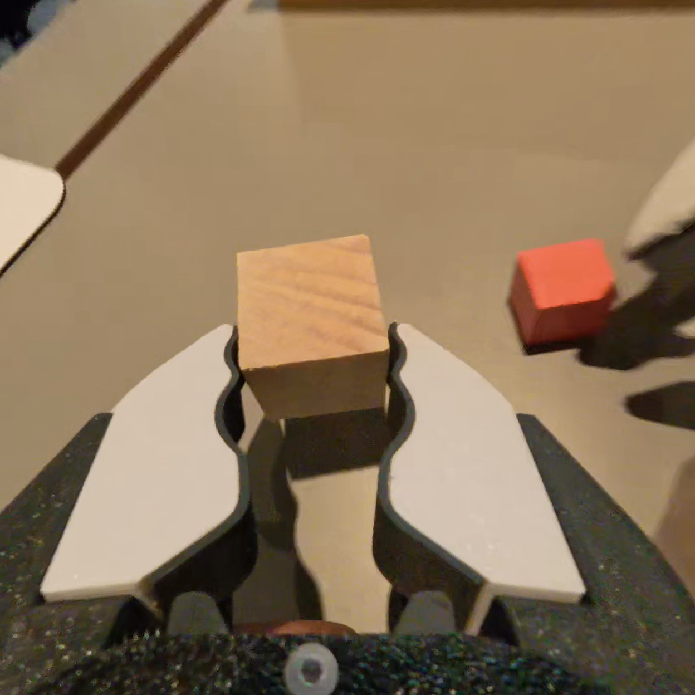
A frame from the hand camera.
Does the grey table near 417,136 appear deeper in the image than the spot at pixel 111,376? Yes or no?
Yes

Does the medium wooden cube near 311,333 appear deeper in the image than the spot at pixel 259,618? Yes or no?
No

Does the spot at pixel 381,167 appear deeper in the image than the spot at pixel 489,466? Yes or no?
Yes

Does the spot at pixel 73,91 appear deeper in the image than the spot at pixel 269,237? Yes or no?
Yes

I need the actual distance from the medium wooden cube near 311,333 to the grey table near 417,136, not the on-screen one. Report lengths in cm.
17.3

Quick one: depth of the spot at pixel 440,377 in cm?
10.6

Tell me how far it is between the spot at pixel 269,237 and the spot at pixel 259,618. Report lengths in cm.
16.8

